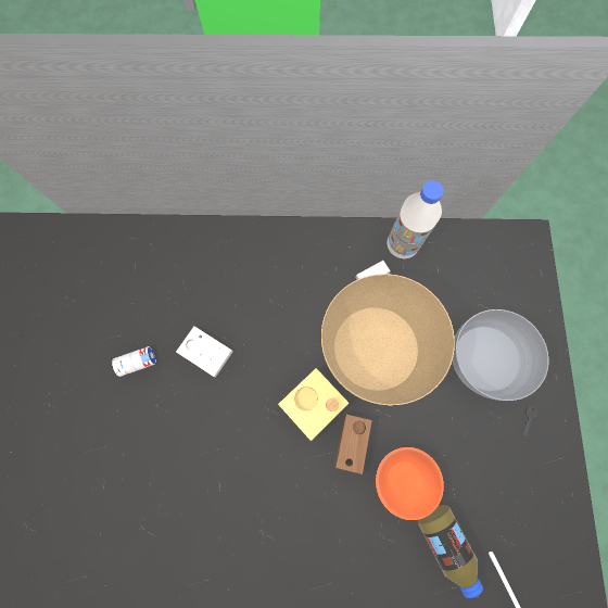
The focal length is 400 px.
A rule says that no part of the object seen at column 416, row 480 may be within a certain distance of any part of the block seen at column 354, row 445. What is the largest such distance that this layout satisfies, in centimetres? 2.1
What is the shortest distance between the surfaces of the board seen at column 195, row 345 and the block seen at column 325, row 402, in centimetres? 12.0
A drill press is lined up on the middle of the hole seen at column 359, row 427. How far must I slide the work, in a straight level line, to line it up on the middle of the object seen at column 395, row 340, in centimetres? 13.8
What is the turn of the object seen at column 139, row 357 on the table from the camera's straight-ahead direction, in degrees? 73
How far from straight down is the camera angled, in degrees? 15
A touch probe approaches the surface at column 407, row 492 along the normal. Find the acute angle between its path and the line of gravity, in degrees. 1
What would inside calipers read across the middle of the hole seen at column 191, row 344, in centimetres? 1.8
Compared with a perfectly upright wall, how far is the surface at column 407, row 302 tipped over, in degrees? 16
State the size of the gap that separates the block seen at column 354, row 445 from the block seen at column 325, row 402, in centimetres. 1.0
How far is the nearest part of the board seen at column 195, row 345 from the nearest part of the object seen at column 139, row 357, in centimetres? 3.9
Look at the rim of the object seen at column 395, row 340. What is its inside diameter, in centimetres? 19.7
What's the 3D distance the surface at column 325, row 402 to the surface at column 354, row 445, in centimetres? 8.1
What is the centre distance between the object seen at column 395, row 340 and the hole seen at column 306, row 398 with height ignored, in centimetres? 15.1
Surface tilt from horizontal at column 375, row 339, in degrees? 0
